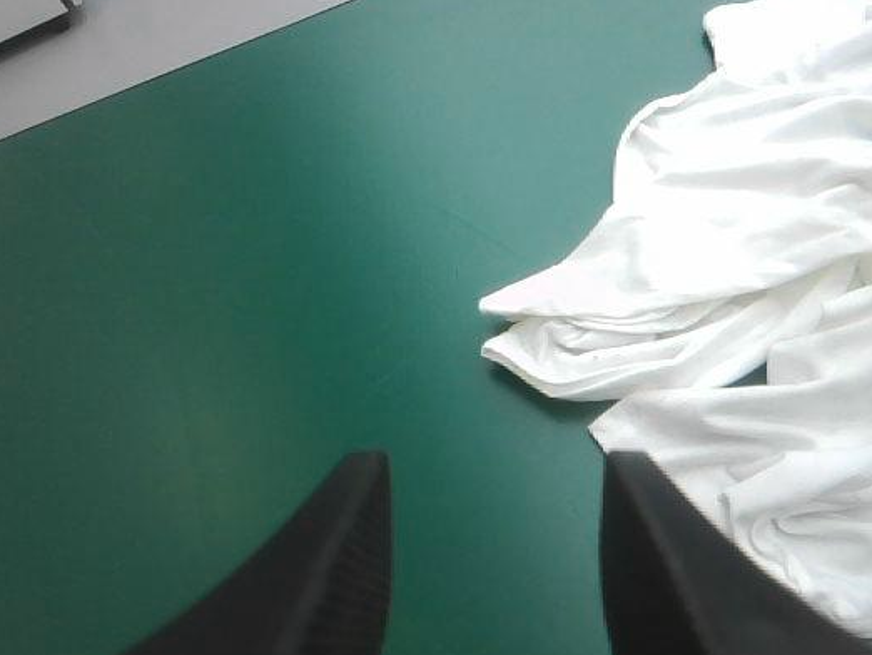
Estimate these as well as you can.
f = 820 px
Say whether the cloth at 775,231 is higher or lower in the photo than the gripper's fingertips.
higher

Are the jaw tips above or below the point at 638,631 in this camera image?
above

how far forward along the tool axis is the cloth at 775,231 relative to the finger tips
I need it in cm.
39.5

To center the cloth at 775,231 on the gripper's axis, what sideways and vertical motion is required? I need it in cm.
17.9 right, 7.6 down

